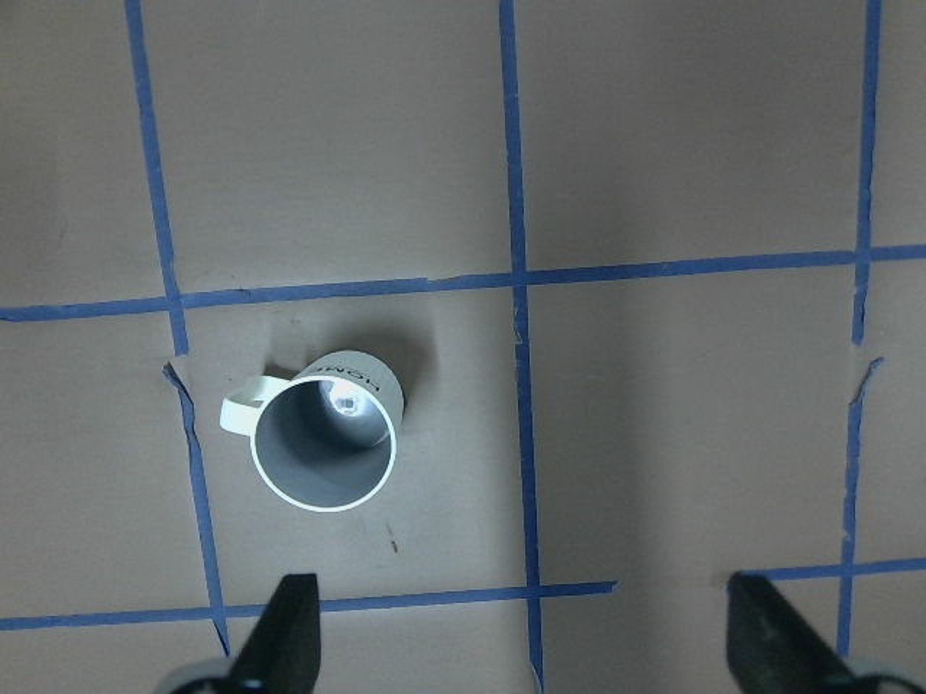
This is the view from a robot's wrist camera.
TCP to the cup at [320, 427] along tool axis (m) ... 0.316
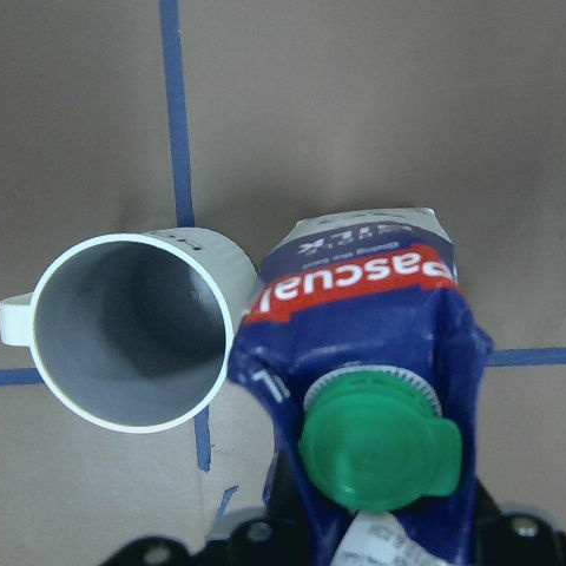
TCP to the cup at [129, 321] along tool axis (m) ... 0.151
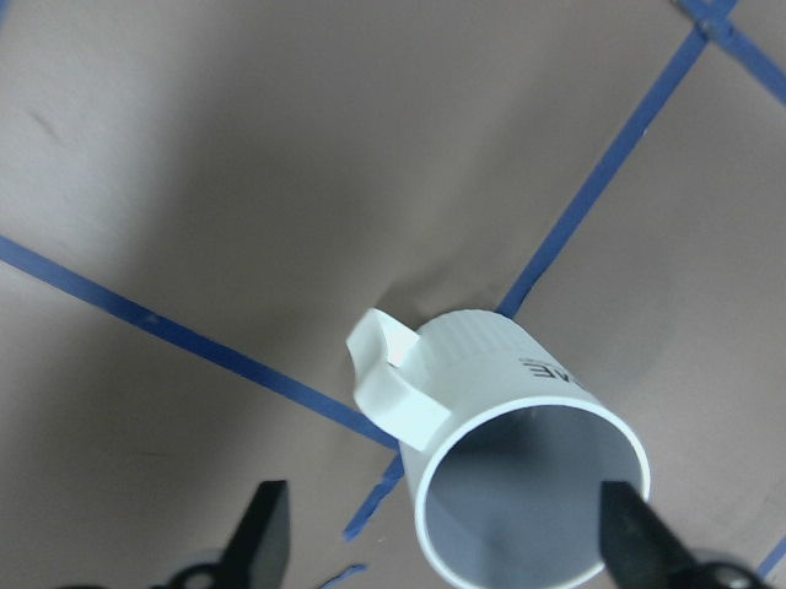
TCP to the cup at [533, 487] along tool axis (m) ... 0.087
